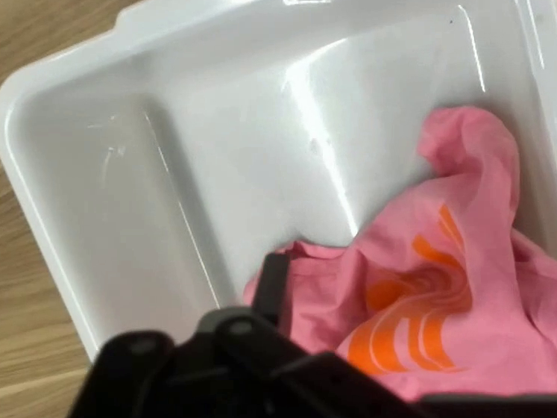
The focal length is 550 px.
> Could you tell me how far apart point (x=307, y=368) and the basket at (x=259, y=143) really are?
27 cm
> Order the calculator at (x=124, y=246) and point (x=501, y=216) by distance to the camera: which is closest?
This photo doesn't show any calculator.
